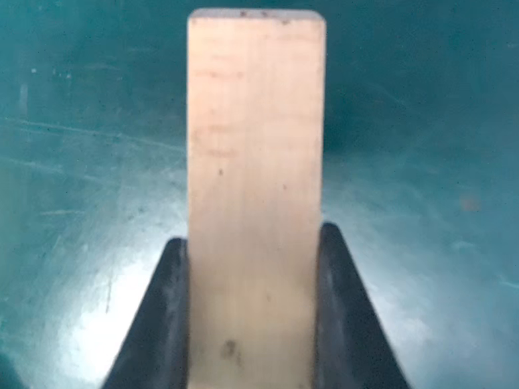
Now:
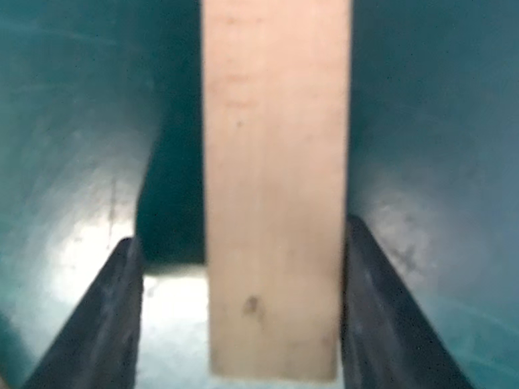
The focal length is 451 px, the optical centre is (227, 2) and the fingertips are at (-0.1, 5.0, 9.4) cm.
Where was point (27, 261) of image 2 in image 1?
[44, 342]
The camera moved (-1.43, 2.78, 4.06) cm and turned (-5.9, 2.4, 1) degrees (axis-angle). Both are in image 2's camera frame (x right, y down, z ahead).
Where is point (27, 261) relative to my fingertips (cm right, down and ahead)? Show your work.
Same point in image 1: (44, 342)
Lens distortion: small, but non-square pixels can throw off triangulation
Depth: about 9.8 cm
Right of the camera: about -4.4 cm
Down from the camera: about 5.3 cm
Offset = (right, down, depth) - fingertips = (-4.4, 5.3, 9.8) - (-0.1, 5.0, 9.4) = (-4.3, 0.3, 0.4) cm
Between the fingers? maybe
